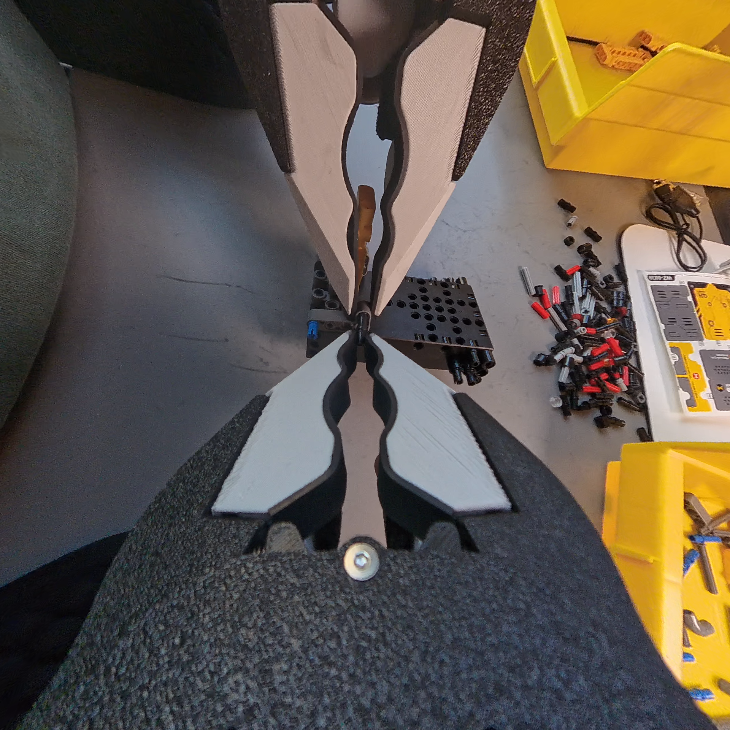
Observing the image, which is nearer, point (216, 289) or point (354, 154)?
point (216, 289)

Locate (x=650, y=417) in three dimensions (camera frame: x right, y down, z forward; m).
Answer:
(0.225, 0.041, 0.241)

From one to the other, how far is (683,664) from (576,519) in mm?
268

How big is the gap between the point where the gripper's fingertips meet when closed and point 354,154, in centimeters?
17.6

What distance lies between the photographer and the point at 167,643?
4.3 centimetres

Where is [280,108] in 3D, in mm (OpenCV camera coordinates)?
(-28, -83, 99)

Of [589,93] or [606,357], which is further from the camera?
[589,93]

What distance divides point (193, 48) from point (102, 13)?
0.181 feet

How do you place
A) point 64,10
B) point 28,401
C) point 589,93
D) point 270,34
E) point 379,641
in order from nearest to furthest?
point 379,641
point 270,34
point 28,401
point 64,10
point 589,93

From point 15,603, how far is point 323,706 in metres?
0.179

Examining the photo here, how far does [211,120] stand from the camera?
0.725ft

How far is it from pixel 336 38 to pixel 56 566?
0.235 metres

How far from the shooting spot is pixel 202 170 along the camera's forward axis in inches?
8.30

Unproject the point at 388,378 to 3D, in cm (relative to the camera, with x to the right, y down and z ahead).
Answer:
(0.8, 0.4, 10.3)

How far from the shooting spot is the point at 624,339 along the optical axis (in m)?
0.249

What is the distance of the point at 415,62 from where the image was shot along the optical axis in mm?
96

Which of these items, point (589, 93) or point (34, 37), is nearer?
point (34, 37)

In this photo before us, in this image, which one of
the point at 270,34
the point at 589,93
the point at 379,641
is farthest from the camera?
the point at 589,93

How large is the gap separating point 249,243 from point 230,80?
119 millimetres

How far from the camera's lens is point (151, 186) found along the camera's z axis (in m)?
0.200

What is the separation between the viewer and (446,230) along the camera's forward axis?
0.802 ft

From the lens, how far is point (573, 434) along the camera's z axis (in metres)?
0.227

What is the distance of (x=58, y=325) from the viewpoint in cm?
17.1

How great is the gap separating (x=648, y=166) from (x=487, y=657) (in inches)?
16.61

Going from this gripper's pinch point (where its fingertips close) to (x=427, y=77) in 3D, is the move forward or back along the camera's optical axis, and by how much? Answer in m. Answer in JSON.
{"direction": "back", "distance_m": 0.054}

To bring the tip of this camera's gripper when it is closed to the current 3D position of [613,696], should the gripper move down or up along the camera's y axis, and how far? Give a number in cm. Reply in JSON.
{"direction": "down", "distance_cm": 5.6}

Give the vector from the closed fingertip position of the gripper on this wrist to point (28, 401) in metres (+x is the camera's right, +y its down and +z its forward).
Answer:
(-0.176, 0.033, 0.007)
